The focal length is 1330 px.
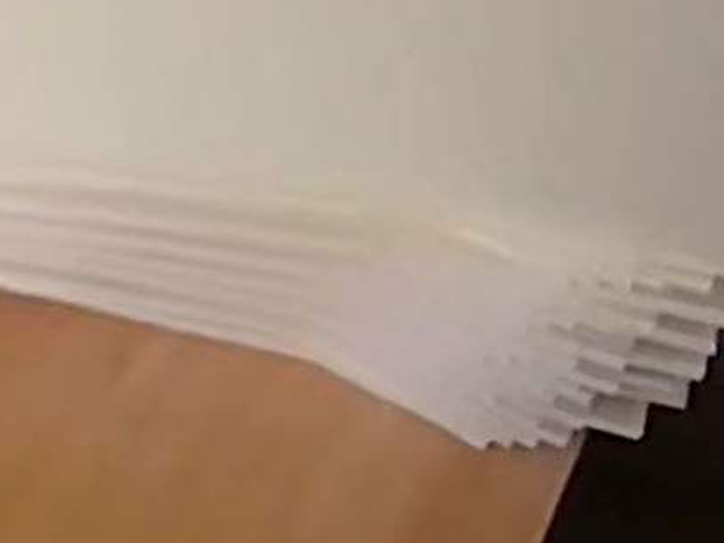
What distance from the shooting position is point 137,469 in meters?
0.730

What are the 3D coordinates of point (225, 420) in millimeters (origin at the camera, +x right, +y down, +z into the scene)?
(-75, 83, 732)

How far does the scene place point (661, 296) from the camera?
0.562 m

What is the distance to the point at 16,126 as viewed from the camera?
2.206ft

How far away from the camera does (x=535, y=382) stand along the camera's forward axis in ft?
2.120

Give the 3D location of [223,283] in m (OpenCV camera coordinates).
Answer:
(-0.070, 0.007, 0.685)

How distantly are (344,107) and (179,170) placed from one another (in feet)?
0.306

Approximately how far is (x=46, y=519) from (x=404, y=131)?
0.979 feet

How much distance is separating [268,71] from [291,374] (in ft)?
0.595

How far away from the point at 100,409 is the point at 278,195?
0.184 meters

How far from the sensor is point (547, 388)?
2.121 feet

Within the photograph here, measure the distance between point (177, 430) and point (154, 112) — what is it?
182 mm

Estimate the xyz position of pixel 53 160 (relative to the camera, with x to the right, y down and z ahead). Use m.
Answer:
(-0.153, -0.054, 0.675)

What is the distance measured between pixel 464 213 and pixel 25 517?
308 mm

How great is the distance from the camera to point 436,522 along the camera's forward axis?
0.687 meters

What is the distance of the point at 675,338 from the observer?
1.984 feet

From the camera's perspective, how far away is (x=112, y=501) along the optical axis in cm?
72.5

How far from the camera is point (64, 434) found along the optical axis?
0.740 metres
